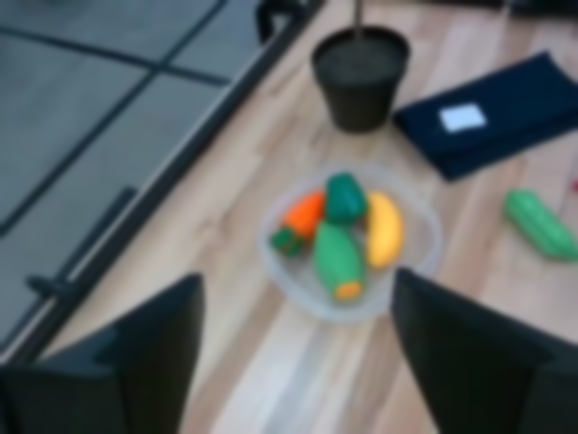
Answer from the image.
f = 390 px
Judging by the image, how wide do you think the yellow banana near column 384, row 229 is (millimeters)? 37 millimetres
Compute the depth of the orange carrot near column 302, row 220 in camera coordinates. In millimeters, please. 438 millimetres
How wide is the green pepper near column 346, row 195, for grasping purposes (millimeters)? 43 millimetres
